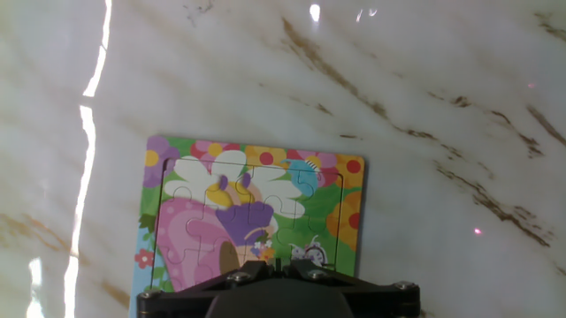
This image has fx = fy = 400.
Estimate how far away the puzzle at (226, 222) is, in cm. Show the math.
Actual span ≈ 14.7 cm
Edge pixels: (140, 214), (357, 235)
Apparent span = √((357 − 140)² + (235 − 214)²) = 218 px
Distance = focal length × actual span ÷ apparent span = 400 × 14.7 ÷ 218 = 27.0 cm
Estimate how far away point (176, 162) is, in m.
0.272
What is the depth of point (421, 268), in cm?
26.6
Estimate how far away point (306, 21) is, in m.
0.272
